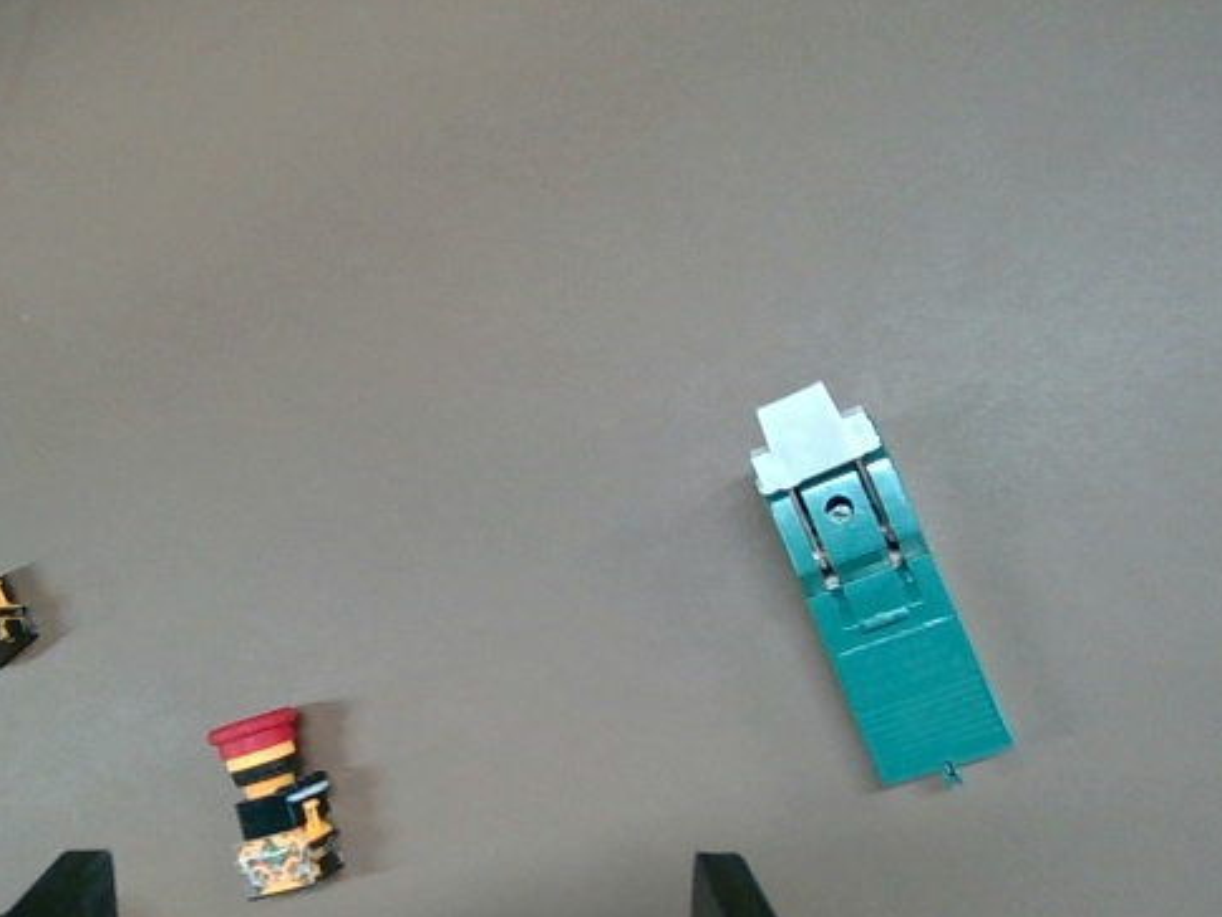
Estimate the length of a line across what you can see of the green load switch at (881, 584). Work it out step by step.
Actual size ≈ 4.2 cm
Endpoints: (811, 614), (934, 563)
Size in pixels = √((934 - 811)² + (614 - 563)²) = 133 px
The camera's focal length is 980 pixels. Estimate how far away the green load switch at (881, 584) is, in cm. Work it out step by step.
Distance from the camera = focal length × actual size / size in pixels = 980 × 4.2 / 133 = 30.9 cm
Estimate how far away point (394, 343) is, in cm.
42.6
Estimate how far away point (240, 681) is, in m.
0.445
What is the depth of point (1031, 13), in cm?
34.1
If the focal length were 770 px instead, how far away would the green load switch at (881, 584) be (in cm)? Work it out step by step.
Distance from the camera = focal length × actual size / size in pixels = 770 × 4.2 / 133 = 24.3 cm
